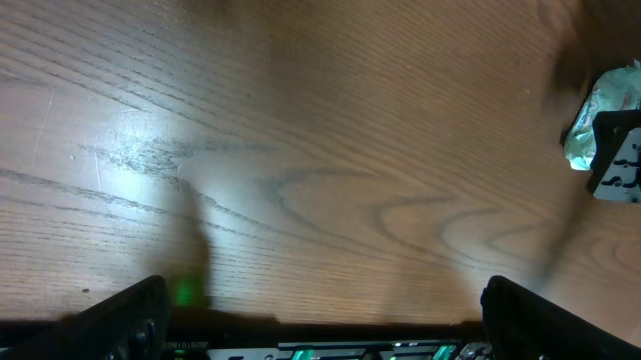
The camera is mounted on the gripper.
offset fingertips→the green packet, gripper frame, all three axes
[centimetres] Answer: right by 31.0, up by 0.4, forward by 27.6
